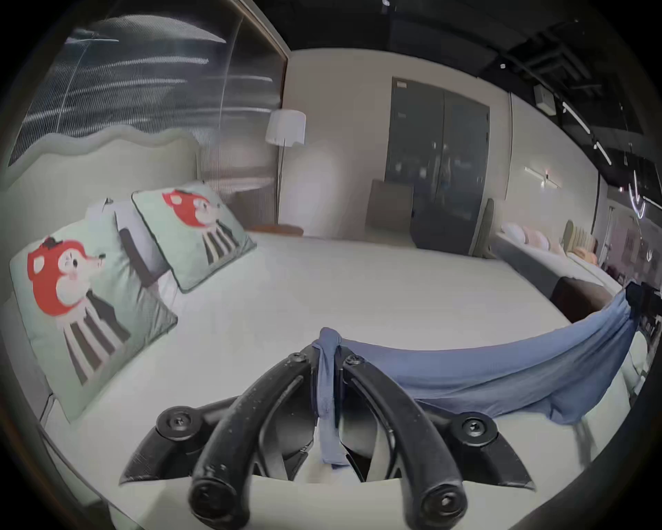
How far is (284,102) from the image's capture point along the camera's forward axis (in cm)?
192.6

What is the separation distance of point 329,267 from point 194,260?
474mm

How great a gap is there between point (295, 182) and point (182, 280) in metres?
2.12

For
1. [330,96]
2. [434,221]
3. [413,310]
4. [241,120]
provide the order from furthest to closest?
[434,221], [330,96], [241,120], [413,310]

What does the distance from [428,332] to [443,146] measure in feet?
8.40

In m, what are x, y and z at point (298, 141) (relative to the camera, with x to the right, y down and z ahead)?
(-0.314, -1.151, 1.590)

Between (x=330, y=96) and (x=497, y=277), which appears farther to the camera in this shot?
(x=330, y=96)

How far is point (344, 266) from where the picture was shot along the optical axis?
2.405ft

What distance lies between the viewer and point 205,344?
340 mm

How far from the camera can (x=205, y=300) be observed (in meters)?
0.47

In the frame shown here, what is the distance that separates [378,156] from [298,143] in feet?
3.38

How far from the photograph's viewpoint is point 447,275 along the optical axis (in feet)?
2.37

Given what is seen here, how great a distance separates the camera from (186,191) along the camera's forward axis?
0.59 metres

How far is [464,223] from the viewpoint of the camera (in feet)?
7.62

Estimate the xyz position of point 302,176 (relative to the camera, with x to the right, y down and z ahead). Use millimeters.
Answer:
(-359, -1102, 2283)

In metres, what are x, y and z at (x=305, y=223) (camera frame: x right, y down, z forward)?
(-0.345, -0.541, 2.526)

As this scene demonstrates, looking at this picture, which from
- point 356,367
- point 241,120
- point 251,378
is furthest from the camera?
point 241,120

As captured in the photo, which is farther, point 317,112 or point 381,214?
point 317,112

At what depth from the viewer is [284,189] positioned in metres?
2.36

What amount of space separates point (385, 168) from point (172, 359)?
2.54 m

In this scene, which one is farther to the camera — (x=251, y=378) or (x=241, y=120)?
(x=241, y=120)

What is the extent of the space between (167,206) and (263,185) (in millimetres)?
1700

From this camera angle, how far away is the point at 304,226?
2546mm
